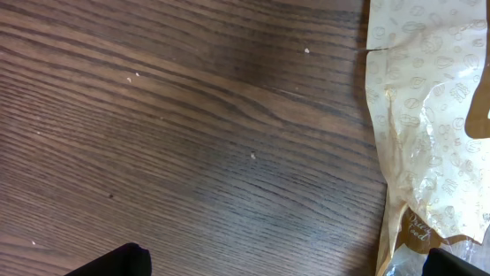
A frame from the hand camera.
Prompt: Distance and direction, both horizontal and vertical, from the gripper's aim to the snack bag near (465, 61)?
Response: right 71 millimetres and up 58 millimetres

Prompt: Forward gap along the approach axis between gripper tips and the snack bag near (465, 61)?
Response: about 44 millimetres

